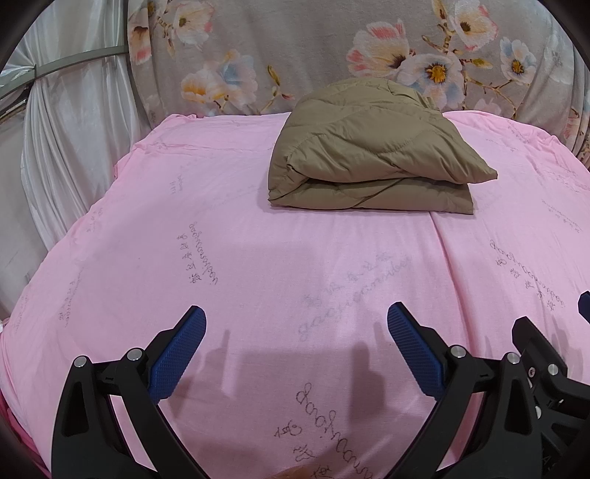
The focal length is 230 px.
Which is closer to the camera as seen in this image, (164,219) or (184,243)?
(184,243)

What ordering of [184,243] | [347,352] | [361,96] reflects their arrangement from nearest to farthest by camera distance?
[347,352], [184,243], [361,96]

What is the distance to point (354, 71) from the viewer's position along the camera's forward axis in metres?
0.48

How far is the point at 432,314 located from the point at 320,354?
8.4cm

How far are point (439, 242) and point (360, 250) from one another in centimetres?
8.0

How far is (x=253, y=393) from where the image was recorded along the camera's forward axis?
114 mm

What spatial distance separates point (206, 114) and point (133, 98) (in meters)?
0.27

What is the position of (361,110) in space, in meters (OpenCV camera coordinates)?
(0.080, -0.156, 0.235)

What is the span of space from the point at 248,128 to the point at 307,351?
0.53 m

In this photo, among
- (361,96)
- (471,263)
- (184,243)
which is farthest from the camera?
(361,96)

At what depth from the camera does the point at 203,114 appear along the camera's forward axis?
25.70 inches

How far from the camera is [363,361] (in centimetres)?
12.1

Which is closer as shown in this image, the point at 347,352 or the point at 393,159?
the point at 347,352

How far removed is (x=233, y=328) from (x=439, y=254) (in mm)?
181

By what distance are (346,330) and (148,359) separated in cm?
11.9

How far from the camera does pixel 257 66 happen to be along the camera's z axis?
50.3cm

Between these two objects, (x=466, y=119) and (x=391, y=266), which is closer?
(x=391, y=266)

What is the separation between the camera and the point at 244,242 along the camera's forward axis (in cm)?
22.7

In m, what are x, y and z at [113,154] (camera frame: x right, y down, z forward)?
(-0.535, -0.251, 0.476)

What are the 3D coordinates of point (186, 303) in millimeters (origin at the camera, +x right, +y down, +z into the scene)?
(-93, 55, 175)

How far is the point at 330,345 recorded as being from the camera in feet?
0.44

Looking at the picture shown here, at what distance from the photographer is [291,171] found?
8.97 inches

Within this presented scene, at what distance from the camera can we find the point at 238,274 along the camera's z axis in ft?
0.64
